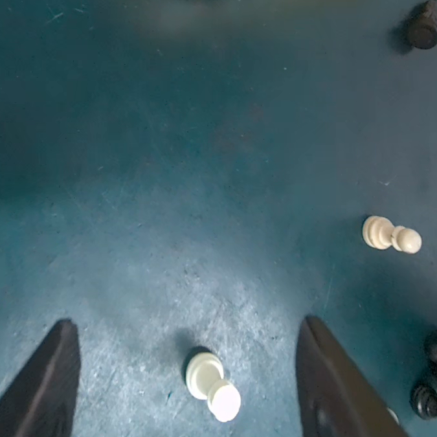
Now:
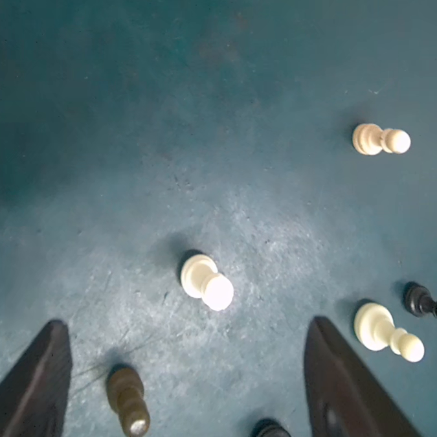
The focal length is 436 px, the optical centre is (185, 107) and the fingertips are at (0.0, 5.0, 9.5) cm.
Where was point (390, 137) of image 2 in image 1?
[401, 236]
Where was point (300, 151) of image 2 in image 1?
[310, 243]
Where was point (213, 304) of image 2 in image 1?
[219, 415]
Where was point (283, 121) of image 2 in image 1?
[293, 213]
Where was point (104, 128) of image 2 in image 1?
[116, 218]
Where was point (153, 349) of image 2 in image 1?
out of view
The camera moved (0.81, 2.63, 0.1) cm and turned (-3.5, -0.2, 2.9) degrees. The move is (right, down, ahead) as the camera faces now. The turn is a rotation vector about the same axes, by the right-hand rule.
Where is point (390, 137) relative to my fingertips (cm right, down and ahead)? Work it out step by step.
In image 1: (401, 236)
Lens distortion: small, but non-square pixels can throw off triangulation
Depth: about 21.5 cm
Right of the camera = (x - centre x) * depth / focal length = (390 - 185) * 21.5 / 436 = 10.1 cm
Down from the camera = (y - centre y) * depth / focal length = (137 - 107) * 21.5 / 436 = 1.5 cm
From the fingertips = (right, down, depth) - fingertips = (10.1, 1.5, 21.5) - (0.0, 5.0, 9.5) = (10.1, -3.5, 12.0) cm
Would the fingertips close on that exact spot? no
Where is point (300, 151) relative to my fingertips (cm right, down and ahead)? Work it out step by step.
In image 1: (310, 243)
Lens distortion: small, but non-square pixels can throw off triangulation
Depth: about 22.1 cm
Right of the camera = (x - centre x) * depth / focal length = (300 - 185) * 22.1 / 436 = 5.8 cm
Down from the camera = (y - centre y) * depth / focal length = (151 - 107) * 22.1 / 436 = 2.2 cm
From the fingertips = (right, down, depth) - fingertips = (5.8, 2.2, 22.1) - (0.0, 5.0, 9.5) = (5.8, -2.8, 12.6) cm
Would the fingertips close on that exact spot? no
